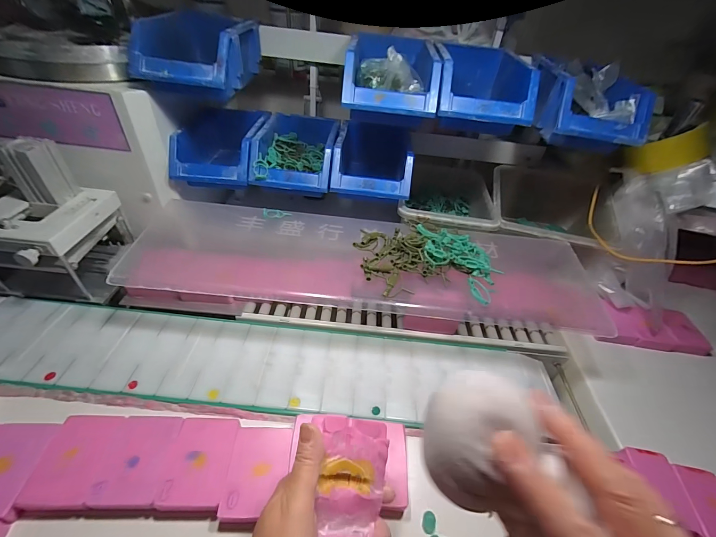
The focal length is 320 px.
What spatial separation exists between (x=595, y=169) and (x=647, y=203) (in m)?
0.104

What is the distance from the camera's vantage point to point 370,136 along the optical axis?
67.8 centimetres

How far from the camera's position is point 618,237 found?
50.9 centimetres

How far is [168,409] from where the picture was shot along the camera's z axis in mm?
365

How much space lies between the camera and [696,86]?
0.732 m

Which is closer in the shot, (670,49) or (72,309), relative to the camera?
(72,309)

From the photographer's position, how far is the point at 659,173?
18.84 inches

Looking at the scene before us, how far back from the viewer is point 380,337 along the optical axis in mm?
459

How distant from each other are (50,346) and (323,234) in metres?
0.371

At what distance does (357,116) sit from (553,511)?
1.939 feet

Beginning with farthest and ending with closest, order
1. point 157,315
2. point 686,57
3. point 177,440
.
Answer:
point 686,57 → point 157,315 → point 177,440

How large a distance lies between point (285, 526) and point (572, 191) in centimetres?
69.5

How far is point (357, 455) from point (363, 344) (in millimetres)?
186

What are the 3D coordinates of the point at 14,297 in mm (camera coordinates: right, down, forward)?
(-485, 41, 450)

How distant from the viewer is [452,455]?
0.511 ft

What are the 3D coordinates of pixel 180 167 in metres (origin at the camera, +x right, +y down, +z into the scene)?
(-0.276, -0.157, 0.494)

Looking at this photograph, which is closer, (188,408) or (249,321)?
(188,408)

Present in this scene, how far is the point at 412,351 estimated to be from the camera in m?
0.441

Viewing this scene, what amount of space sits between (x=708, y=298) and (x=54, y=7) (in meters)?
1.173

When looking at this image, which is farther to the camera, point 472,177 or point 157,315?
point 472,177

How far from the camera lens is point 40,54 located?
1.309 ft

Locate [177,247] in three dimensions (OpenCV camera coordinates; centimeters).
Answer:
(-31.6, -3.6, 55.7)

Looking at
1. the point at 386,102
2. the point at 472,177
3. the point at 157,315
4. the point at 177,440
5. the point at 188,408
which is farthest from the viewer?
the point at 472,177
